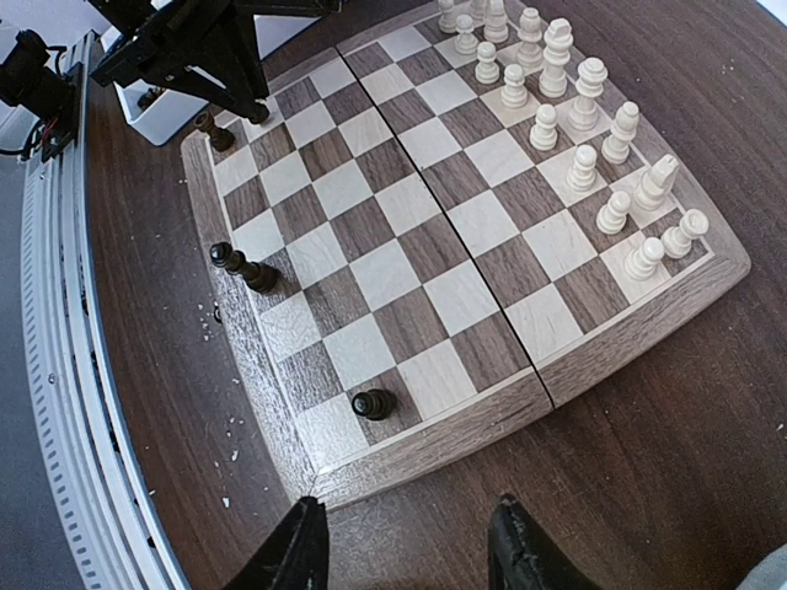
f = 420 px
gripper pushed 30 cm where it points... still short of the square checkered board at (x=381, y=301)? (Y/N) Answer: N
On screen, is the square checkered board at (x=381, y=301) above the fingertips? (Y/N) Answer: Y
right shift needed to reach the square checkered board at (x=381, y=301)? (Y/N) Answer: N
